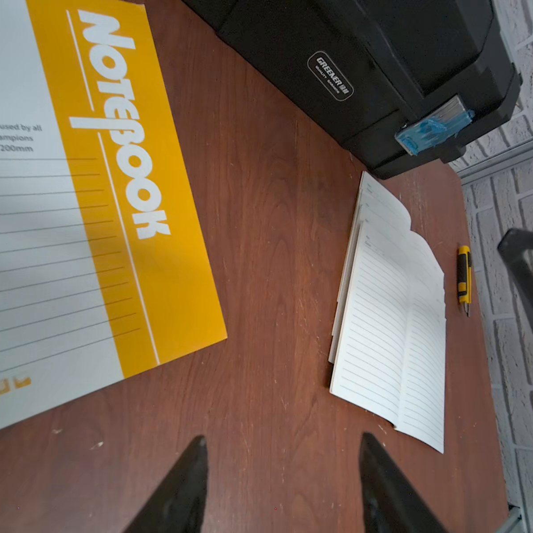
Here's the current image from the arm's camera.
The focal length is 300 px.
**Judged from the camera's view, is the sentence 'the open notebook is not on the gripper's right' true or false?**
False

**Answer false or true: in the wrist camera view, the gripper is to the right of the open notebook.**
False

